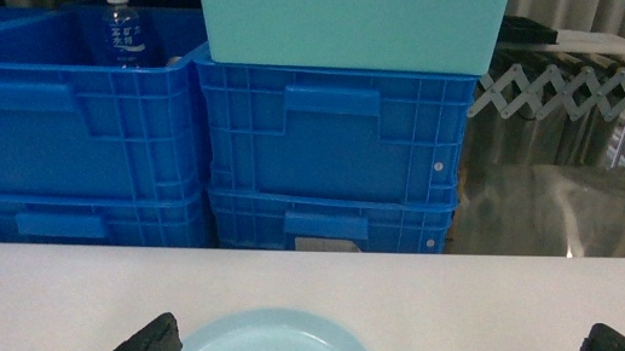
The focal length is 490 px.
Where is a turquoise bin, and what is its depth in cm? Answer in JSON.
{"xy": [278, 10], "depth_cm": 48.8}
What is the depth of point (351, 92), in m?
0.525
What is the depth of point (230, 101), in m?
0.547
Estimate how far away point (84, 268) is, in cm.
54.1
